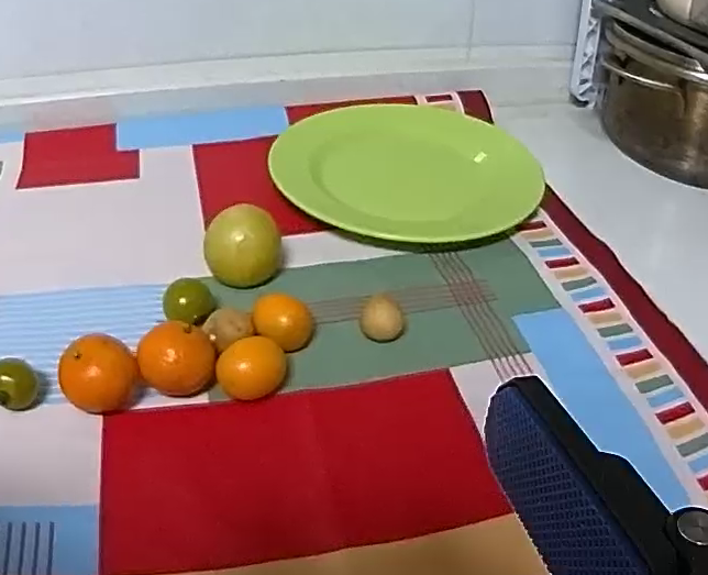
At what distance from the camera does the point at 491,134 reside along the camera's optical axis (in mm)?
579

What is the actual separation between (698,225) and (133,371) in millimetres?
455

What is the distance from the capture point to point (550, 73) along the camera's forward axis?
2.241 ft

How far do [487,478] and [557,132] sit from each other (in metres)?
0.431

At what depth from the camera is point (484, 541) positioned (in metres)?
0.292

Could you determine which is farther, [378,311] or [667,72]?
[667,72]

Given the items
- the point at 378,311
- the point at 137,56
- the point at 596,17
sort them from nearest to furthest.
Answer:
1. the point at 378,311
2. the point at 137,56
3. the point at 596,17

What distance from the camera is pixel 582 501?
0.287ft

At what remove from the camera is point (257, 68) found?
599mm

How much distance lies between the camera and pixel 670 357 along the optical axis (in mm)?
393

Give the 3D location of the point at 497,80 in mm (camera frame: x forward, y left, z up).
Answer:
(670, -154, 206)

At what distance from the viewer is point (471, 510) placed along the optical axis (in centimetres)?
30.5

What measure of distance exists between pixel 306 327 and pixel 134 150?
286mm

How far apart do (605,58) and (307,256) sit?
36.7 cm

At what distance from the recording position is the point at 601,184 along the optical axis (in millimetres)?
568

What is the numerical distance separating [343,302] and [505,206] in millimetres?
156

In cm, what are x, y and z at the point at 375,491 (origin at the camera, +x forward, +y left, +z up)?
(31.1, -1.3, -9.6)

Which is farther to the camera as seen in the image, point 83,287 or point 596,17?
point 596,17

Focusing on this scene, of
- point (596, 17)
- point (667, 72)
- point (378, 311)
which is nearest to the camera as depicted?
point (378, 311)

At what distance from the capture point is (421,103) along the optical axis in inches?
24.64

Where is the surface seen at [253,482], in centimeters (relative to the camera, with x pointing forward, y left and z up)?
(31.0, 4.4, -9.3)

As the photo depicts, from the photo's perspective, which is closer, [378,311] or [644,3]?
[378,311]

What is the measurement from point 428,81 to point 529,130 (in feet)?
0.367
